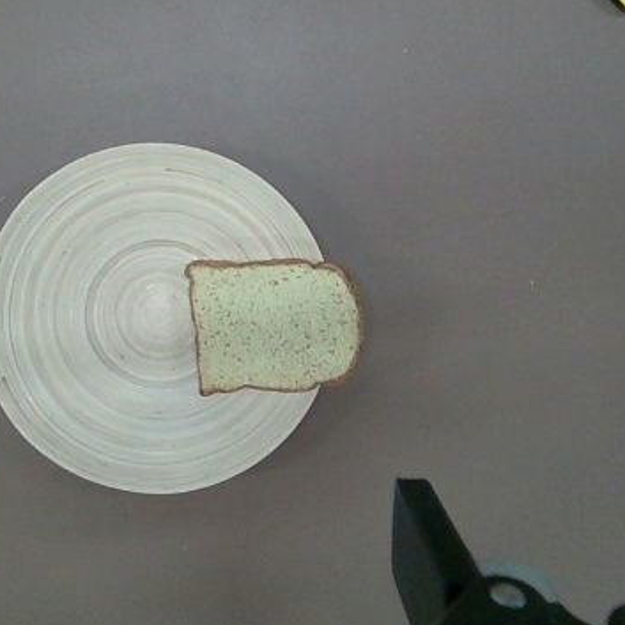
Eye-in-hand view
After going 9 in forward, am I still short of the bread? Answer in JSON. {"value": true}
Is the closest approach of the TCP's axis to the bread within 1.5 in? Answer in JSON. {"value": false}
